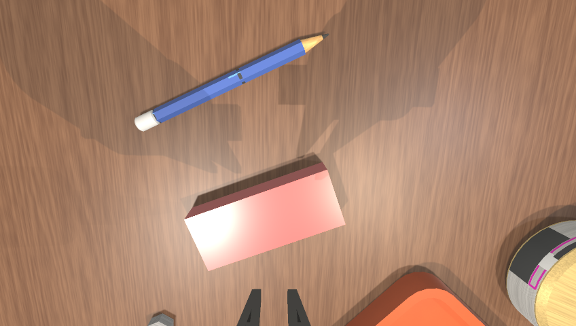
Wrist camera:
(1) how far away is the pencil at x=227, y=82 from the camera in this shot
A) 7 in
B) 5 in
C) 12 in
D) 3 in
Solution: A)
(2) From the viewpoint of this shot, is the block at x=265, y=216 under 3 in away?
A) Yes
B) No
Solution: B)
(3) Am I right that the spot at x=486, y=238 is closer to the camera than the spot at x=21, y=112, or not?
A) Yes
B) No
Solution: B)
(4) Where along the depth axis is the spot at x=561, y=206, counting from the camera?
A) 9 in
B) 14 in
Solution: A)
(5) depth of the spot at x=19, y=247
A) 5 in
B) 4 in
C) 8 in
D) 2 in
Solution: C)
